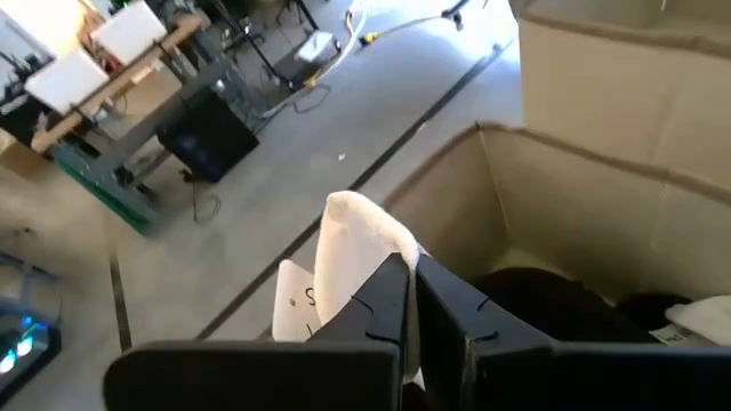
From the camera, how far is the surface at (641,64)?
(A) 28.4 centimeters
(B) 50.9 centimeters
A
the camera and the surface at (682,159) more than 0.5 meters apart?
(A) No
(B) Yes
A
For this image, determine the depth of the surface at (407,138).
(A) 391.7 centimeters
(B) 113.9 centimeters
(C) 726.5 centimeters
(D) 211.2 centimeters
D
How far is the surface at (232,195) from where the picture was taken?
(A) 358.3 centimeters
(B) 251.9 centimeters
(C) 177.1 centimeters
B
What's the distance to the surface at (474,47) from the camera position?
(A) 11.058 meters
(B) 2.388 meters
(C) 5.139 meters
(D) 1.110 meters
B
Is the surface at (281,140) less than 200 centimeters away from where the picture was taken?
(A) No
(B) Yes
A
